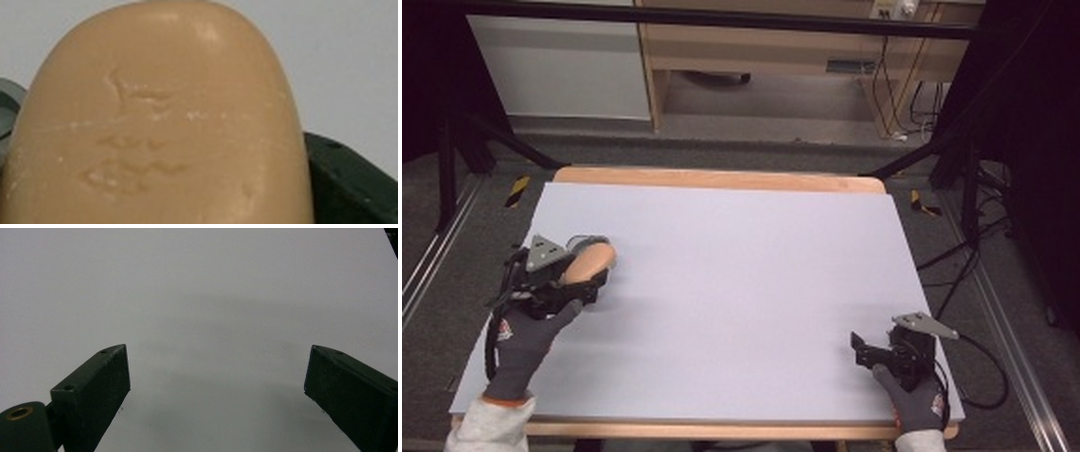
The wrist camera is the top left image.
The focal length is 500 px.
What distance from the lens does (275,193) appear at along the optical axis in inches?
3.23

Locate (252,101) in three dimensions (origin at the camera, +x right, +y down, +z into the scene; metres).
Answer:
(0.009, -0.002, 0.090)

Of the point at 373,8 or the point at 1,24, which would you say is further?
the point at 373,8

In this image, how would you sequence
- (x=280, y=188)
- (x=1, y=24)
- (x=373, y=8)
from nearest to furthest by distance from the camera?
(x=280, y=188) → (x=1, y=24) → (x=373, y=8)

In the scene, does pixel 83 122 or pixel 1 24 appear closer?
pixel 83 122

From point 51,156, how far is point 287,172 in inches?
1.54

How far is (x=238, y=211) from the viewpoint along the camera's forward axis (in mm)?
77

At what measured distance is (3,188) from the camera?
83 millimetres

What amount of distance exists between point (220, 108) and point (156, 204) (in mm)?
21

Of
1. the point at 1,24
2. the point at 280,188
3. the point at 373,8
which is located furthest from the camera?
the point at 373,8

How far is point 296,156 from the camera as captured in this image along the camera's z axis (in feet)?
0.295

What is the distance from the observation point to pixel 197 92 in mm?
89

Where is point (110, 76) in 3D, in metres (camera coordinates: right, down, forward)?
(-0.016, -0.006, 0.090)

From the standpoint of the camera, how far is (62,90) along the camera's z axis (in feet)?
0.293

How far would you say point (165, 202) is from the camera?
0.253 feet

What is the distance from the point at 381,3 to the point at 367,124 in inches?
4.32

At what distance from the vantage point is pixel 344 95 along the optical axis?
0.997 ft

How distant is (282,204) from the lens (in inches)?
3.22

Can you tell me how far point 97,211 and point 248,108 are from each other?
0.031 meters

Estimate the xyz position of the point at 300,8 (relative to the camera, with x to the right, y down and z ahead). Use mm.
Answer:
(63, -67, 351)

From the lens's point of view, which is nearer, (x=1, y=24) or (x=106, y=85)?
(x=106, y=85)

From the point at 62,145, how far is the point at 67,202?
1.1 centimetres

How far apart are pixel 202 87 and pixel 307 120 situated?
206 mm
